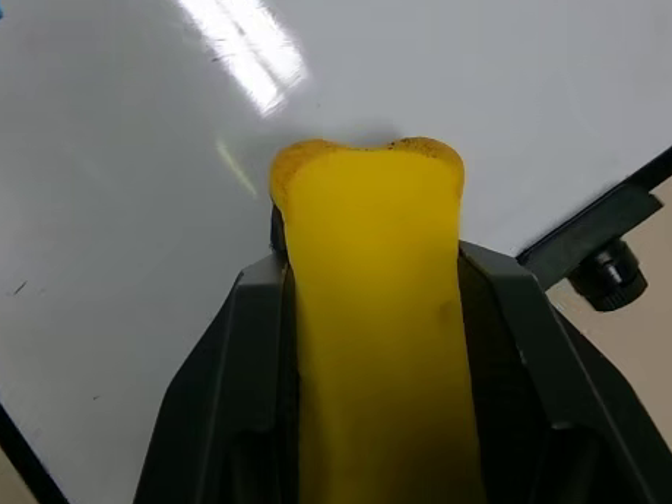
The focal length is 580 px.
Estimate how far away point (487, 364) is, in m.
0.076
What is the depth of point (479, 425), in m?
0.078
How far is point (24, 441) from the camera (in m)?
0.101
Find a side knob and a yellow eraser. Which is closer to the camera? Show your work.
Side knob: at (611, 272), depth: about 11.5 cm
Yellow eraser: at (374, 306), depth: about 8.5 cm
Depths: 8.5 < 11.5
Answer: yellow eraser
